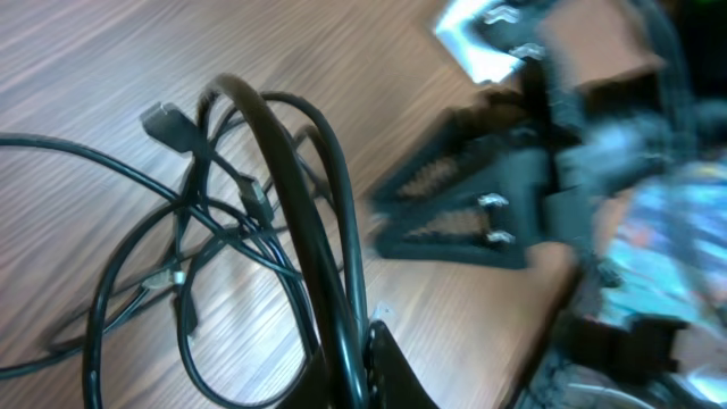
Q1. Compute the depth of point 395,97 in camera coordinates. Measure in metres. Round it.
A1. 0.42

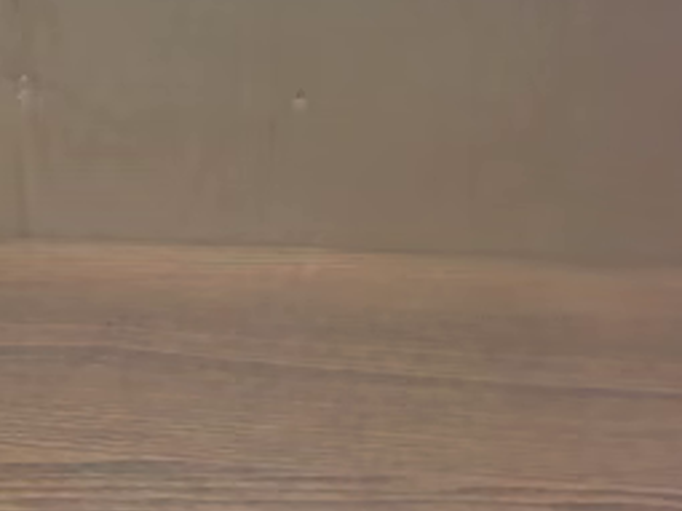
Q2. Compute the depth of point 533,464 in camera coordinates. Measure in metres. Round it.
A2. 0.43

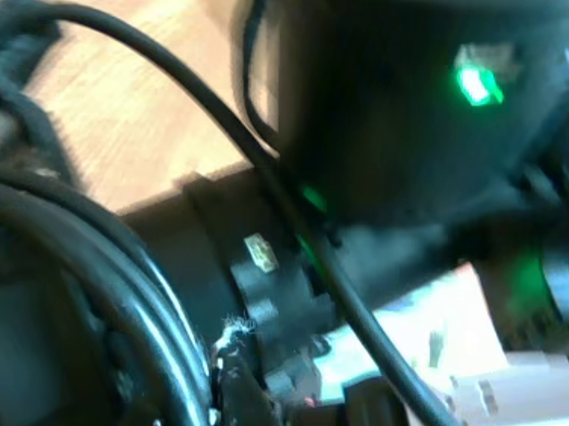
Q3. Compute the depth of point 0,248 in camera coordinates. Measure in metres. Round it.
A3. 0.10

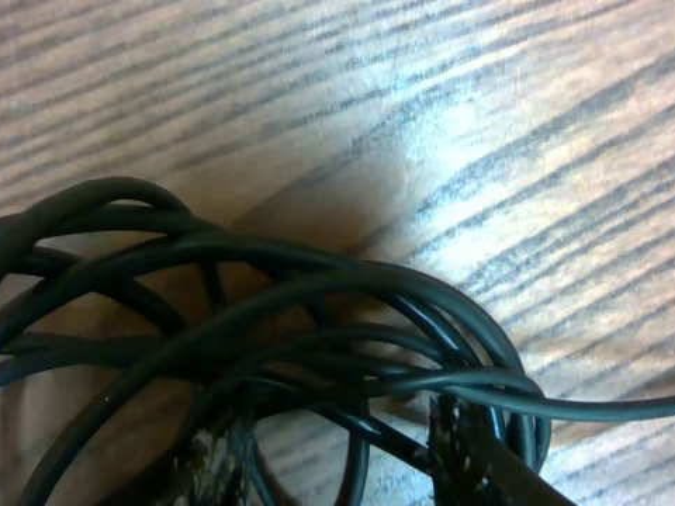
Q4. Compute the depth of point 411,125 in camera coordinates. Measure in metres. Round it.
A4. 0.10

